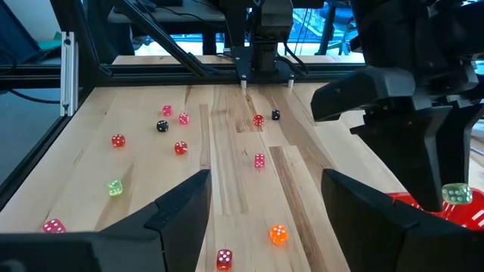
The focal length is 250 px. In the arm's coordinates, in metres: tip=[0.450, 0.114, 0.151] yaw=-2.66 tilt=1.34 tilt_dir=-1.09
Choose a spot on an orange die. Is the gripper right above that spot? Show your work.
Orange die: pixel (277, 233)
Going straight down, the gripper lands: below the image
Error right in the image ≈ 0.020 m
Error up in the image ≈ 0.069 m
Image right, in the arm's axes = (cos(yaw), sin(yaw)) = (cos(-2.66), sin(-2.66)) = (-0.886, -0.463)
Image up, in the arm's axes = (-sin(yaw), cos(yaw)) = (0.463, -0.886)
Move = error right × image right + error up × image up = 0.020 × (-0.886, -0.463) + 0.069 × (0.463, -0.886) = (0.014, -0.070) m
Goal = tip + move = (0.450, 0.114) + (0.014, -0.070) = (0.464, 0.044) m
Length of the move = √(0.014² + (-0.070)²) = 0.071 m
Lined up (within 0.02 m)? 0.071 ≥ 0.02, so no
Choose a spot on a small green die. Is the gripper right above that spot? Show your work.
Small green die: pixel (456, 191)
Going straight down, the gripper lands: below the image
Error right in the image ≈ 0.148 m
Error up in the image ≈ 0.049 m
Image right, in the arm's axes = (cos(yaw), sin(yaw)) = (cos(-2.66), sin(-2.66)) = (-0.886, -0.463)
Image up, in the arm's axes = (-sin(yaw), cos(yaw)) = (0.463, -0.886)
Move = error right × image right + error up × image up = 0.148 × (-0.886, -0.463) + 0.049 × (0.463, -0.886) = (-0.108, -0.112) m
Goal = tip + move = (0.450, 0.114) + (-0.108, -0.112) = (0.342, 0.002) m
Length of the move = √((-0.108)² + (-0.112)²) = 0.156 m
Lined up (within 0.02 m)? 0.156 ≥ 0.02, so no
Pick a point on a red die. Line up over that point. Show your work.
Red die: pixel (54, 224)
Going straight down, the gripper lands: below the image
Error right in the image ≈ -0.200 m
Error up in the image ≈ 0.067 m
Image right, in the arm's axes = (cos(yaw), sin(yaw)) = (cos(-2.66), sin(-2.66)) = (-0.886, -0.463)
Image up, in the arm's axes = (-sin(yaw), cos(yaw)) = (0.463, -0.886)
Move = error right × image right + error up × image up = -0.200 × (-0.886, -0.463) + 0.067 × (0.463, -0.886) = (0.208, 0.033) m
Goal = tip + move = (0.450, 0.114) + (0.208, 0.033) = (0.658, 0.147) m
Length of the move = √(0.208² + 0.033²) = 0.211 m
Already lined up (within 0.02 m)? 0.211 ≥ 0.02, so no
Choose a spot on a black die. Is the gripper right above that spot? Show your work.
Black die: pixel (162, 125)
Going straight down, the gripper lands: below the image
Error right in the image ≈ -0.145 m
Error up in the image ≈ 0.246 m
Image right, in the arm's axes = (cos(yaw), sin(yaw)) = (cos(-2.66), sin(-2.66)) = (-0.886, -0.463)
Image up, in the arm's axes = (-sin(yaw), cos(yaw)) = (0.463, -0.886)
Move = error right × image right + error up × image up = -0.145 × (-0.886, -0.463) + 0.246 × (0.463, -0.886) = (0.242, -0.151) m
Goal = tip + move = (0.450, 0.114) + (0.242, -0.151) = (0.692, -0.037) m
Length of the move = √(0.242² + (-0.151)²) = 0.285 m
Lined up (within 0.02 m)? 0.285 ≥ 0.02, so no
